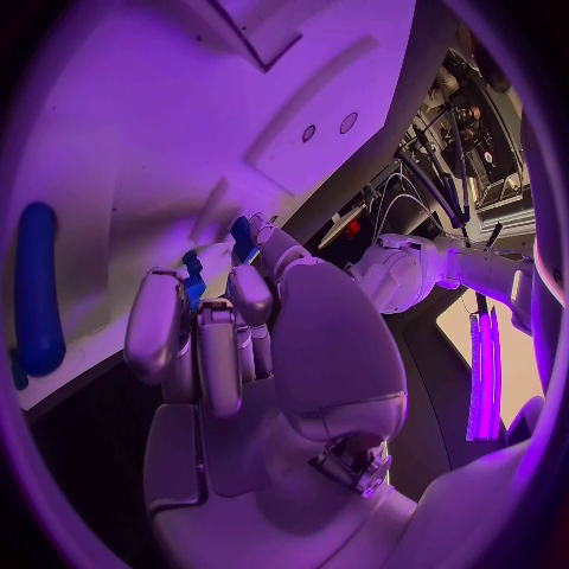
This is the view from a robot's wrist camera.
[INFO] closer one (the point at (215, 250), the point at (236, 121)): The point at (236, 121)
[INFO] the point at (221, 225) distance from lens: 11.9 cm
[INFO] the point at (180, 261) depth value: 12.5 cm
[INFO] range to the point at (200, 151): 6.4 cm
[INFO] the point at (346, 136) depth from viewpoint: 12.8 cm
